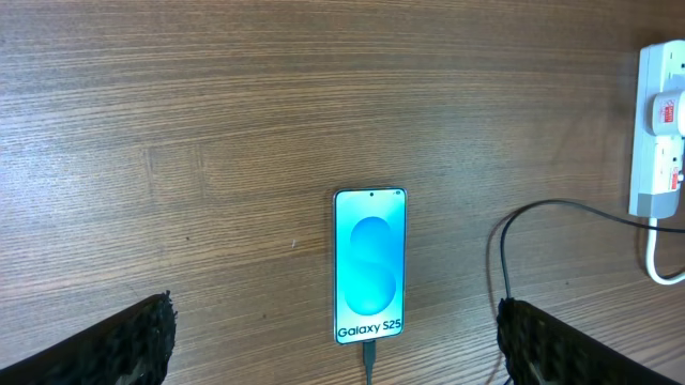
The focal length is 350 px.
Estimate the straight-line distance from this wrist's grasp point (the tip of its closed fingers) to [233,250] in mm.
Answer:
213

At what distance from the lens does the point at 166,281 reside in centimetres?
27.5

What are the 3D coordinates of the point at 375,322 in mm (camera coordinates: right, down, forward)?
(30, 122, 328)

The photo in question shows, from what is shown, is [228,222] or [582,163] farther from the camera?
[582,163]

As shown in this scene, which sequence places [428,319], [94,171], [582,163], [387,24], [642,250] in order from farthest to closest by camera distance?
1. [642,250]
2. [582,163]
3. [428,319]
4. [387,24]
5. [94,171]

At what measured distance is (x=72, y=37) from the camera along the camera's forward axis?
23.7 cm

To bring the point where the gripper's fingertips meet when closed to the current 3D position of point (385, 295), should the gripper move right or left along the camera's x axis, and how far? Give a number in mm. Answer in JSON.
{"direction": "right", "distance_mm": 41}

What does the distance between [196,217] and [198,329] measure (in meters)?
0.095

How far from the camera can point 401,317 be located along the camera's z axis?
0.338 meters

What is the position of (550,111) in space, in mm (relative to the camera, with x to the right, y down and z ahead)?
(226, -90, 375)

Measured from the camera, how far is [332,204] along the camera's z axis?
0.310 meters

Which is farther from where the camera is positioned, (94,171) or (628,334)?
(628,334)

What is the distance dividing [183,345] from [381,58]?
0.298m

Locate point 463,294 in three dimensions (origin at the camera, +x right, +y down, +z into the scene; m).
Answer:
(0.129, 0.107, 0.368)

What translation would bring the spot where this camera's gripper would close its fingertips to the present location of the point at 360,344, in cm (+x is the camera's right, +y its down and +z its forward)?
(1.8, 11.3, 24.1)

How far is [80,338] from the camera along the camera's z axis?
0.066m

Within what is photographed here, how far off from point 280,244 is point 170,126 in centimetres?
12.8

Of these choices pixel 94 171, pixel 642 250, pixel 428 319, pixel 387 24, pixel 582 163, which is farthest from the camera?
pixel 642 250

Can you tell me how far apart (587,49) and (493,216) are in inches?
8.49

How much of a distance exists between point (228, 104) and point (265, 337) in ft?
0.662

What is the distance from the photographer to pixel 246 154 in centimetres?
28.3

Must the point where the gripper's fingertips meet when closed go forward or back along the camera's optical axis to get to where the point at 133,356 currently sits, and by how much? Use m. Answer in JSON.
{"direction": "back", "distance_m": 0.017}

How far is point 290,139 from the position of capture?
29.2 cm

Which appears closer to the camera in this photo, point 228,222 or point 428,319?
point 228,222

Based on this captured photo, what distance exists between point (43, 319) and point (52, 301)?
15 millimetres

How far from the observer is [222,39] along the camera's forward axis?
267mm

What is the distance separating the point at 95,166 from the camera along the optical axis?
25.1 cm
